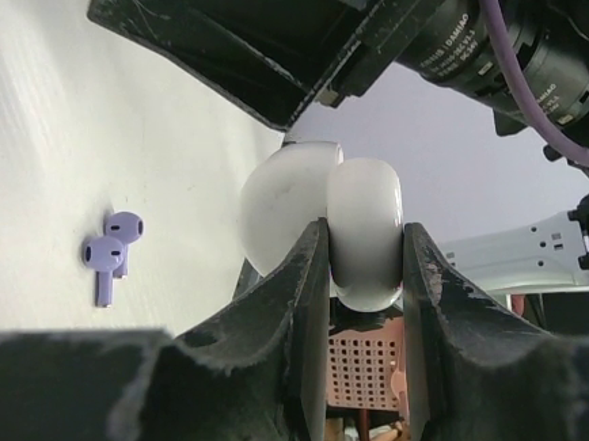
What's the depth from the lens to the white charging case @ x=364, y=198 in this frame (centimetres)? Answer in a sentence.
The camera sees the white charging case @ x=364, y=198 at a depth of 13.3 centimetres.
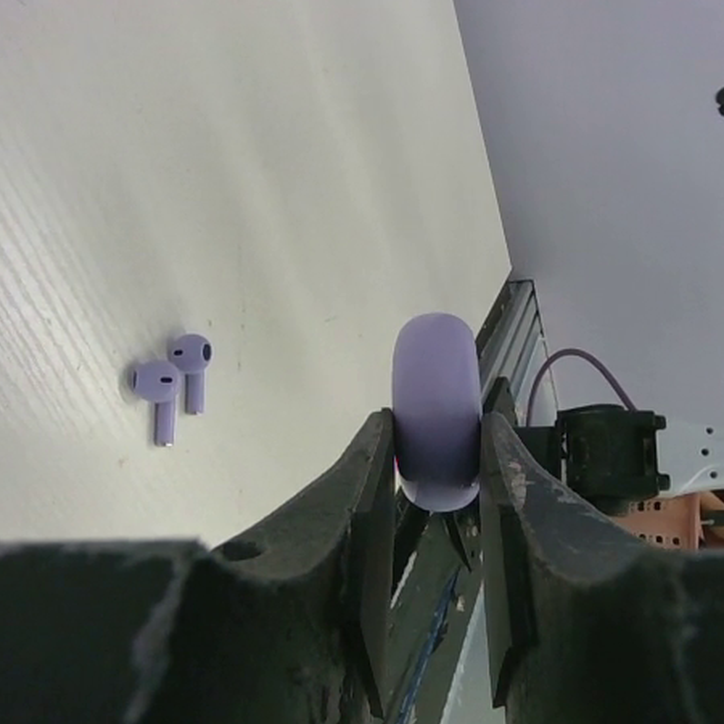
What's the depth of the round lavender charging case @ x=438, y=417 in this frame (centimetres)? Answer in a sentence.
The camera sees the round lavender charging case @ x=438, y=417 at a depth of 13.7 centimetres.
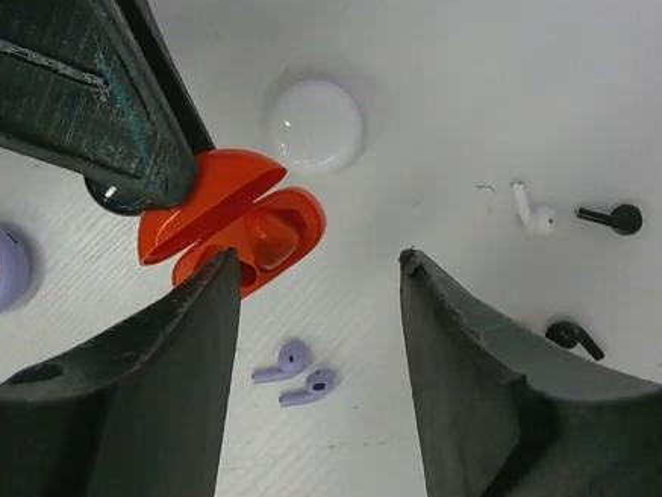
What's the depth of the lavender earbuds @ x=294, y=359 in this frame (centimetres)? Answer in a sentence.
The camera sees the lavender earbuds @ x=294, y=359 at a depth of 30.7 centimetres.
